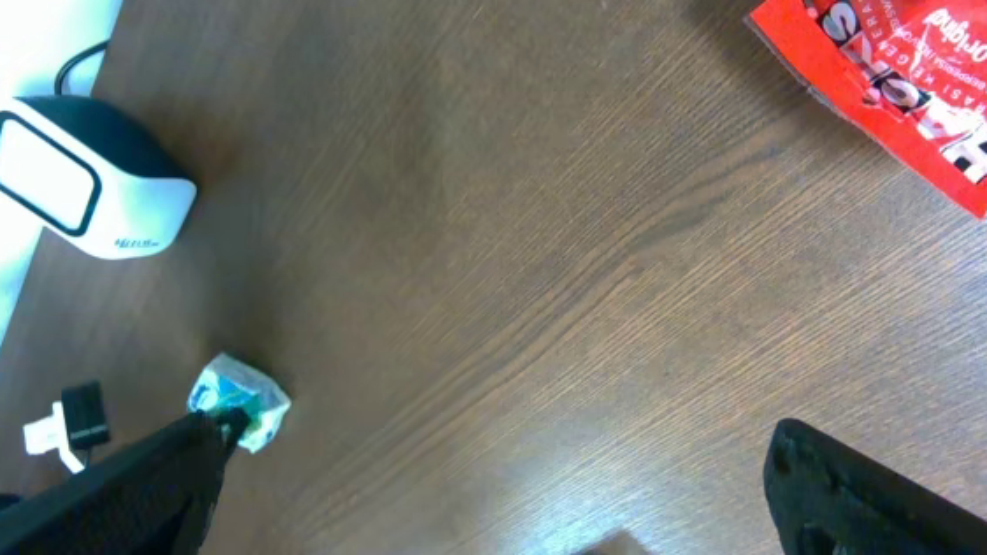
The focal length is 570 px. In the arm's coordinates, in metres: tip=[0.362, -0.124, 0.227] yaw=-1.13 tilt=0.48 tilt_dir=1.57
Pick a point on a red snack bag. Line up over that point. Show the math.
Red snack bag: pixel (912, 37)
Spot straight below the gripper: (682, 213)
Gap right in the picture ~ 0.082 m
Gap up in the picture ~ 0.080 m
Picture right, in the arm's axes = (cos(yaw), sin(yaw)) = (cos(-1.13), sin(-1.13)) = (0.427, -0.904)
Picture up, in the arm's axes = (-sin(yaw), cos(yaw)) = (0.904, 0.427)
Move = gap right * picture right + gap up * picture up = 0.082 * (0.427, -0.904) + 0.080 * (0.904, 0.427) = (0.107, -0.040) m
Target = tip + move = (0.362, -0.124) + (0.107, -0.040) = (0.469, -0.164) m
Distance to move = sqrt(0.107**2 + (-0.040)**2) = 0.114 m
Lined up before the move (within 0.02 m)? 0.114 >= 0.02, so no
